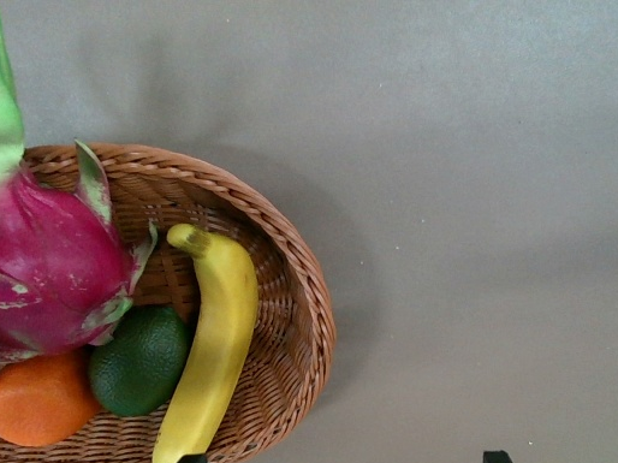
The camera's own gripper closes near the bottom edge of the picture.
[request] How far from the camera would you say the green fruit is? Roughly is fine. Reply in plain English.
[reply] The range from the camera to the green fruit is 323mm.
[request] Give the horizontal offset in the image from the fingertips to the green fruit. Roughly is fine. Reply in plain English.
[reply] The horizontal offset in the image from the tool tip to the green fruit is 157mm left.
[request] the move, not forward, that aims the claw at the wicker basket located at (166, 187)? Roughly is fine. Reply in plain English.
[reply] The planar move that aligns the end effector with the wicker basket is 130mm left and 112mm up.
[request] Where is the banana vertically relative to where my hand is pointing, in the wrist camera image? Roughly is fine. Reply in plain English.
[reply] In gripper coordinates, the vertical delta from the gripper's pointing axis to the banana is 55mm up.
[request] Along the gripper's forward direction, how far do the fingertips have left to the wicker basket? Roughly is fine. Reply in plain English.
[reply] Along the tool axis, the wicker basket sits beyond the tool tip by 164mm.
